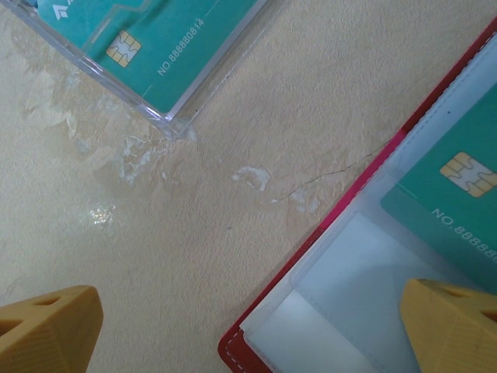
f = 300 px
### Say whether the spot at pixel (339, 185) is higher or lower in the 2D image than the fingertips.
higher

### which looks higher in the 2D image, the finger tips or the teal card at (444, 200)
the teal card at (444, 200)

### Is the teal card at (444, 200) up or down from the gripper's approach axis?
up

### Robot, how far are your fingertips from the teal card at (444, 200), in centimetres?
~6.4 centimetres

